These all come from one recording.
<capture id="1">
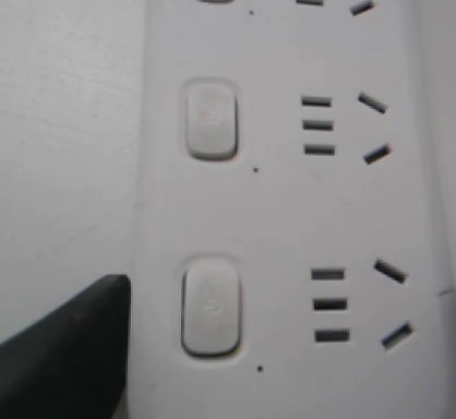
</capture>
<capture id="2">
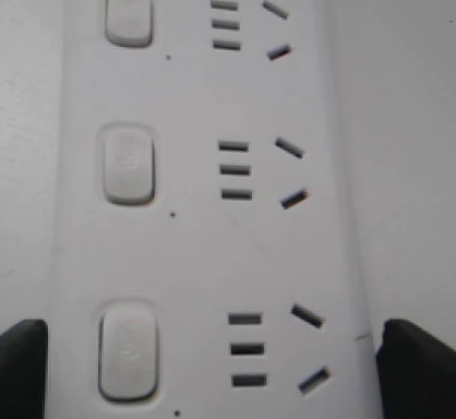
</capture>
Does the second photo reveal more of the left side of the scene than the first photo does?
No

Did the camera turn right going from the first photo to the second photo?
Yes

